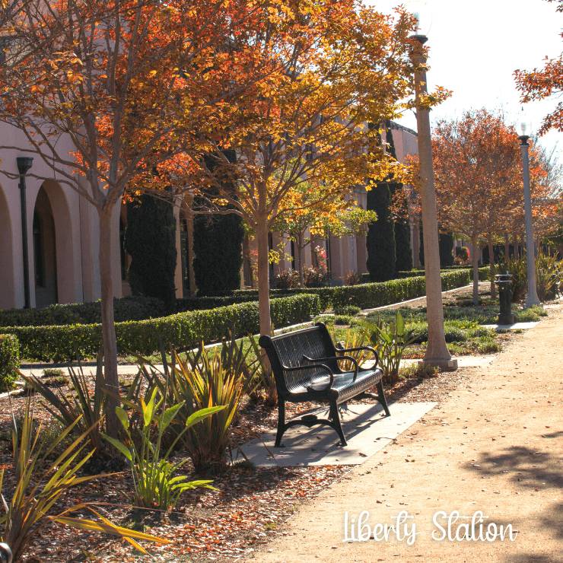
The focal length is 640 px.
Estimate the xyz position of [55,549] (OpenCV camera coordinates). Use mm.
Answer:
(-1232, 1460, 3467)

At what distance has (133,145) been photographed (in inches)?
252

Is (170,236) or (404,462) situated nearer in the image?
(404,462)

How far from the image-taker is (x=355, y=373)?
20.5 ft

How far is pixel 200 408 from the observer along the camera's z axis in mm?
5055

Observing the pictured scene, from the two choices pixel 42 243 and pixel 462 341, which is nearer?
pixel 462 341

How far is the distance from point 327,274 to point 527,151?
9651mm

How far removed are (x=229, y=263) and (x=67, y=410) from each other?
1543cm

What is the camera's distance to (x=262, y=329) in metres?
8.04

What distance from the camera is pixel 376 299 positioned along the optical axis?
821 inches

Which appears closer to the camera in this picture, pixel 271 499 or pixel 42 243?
pixel 271 499

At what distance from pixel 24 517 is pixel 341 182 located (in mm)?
6129

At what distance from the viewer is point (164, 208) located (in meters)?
17.1

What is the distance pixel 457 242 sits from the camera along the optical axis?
58.2 metres

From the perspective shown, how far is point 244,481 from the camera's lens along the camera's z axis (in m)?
4.73

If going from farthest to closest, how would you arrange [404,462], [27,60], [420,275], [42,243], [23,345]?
1. [420,275]
2. [42,243]
3. [23,345]
4. [27,60]
5. [404,462]

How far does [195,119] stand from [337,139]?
2978 millimetres

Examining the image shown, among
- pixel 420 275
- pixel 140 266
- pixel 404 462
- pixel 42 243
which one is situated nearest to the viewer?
pixel 404 462

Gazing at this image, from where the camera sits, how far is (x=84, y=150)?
20.4 ft

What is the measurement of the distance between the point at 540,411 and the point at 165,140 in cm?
467

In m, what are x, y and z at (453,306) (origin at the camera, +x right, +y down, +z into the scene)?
(5.34, 0.77, 19.75)

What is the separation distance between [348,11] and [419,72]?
1.16 meters

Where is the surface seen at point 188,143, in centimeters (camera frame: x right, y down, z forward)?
(-95, -141, 652)
